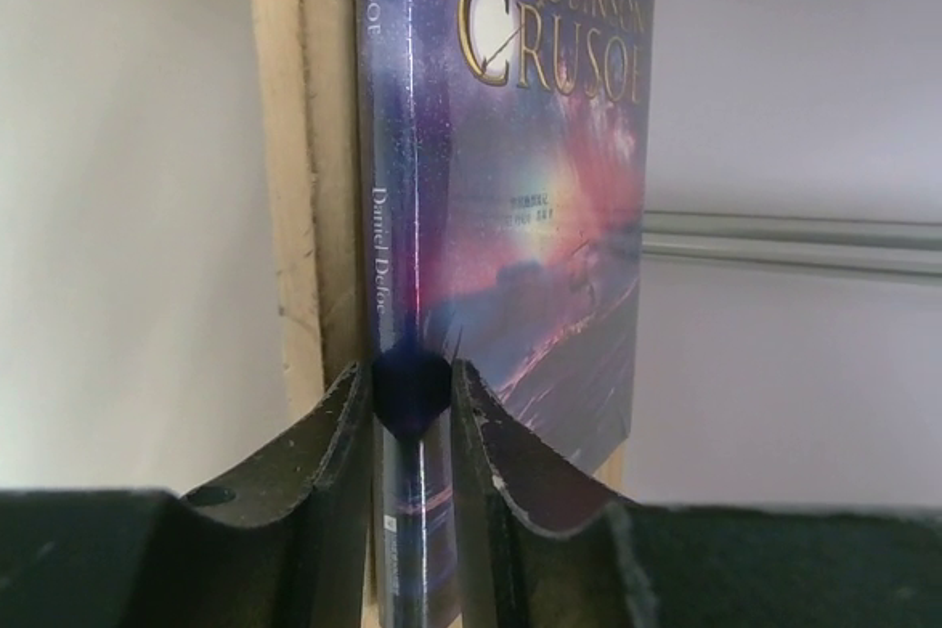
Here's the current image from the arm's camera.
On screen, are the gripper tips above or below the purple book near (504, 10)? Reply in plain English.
In the picture, the gripper tips are below the purple book near (504, 10).
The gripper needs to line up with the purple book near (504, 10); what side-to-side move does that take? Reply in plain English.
For the purple book near (504, 10): 23mm right.
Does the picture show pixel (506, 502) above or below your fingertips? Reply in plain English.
In the picture, pixel (506, 502) is below the fingertips.
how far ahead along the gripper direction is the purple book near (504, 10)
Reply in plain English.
72mm more.
